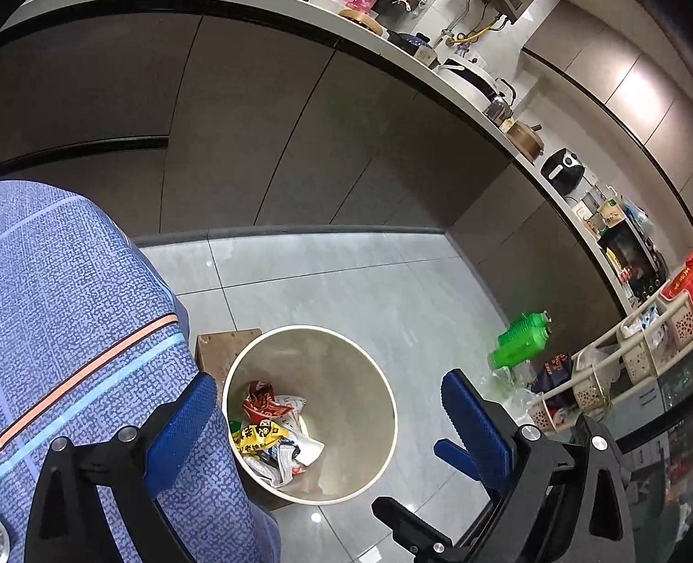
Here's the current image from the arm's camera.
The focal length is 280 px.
- Next: the spot at pixel <304, 502> or the spot at pixel <421, 280>, which is closer to the camera?
- The spot at pixel <304, 502>.
- Of the spot at pixel <94, 293> and the spot at pixel <466, 190>, which lies nearer to the camera?
- The spot at pixel <94, 293>.
- how much further is the spot at pixel <347, 466> than the spot at pixel <167, 376> from the cam
- 17.6 cm.
- How far off is the spot at pixel <439, 316> from whoever took this picture?
- 127.9 cm.
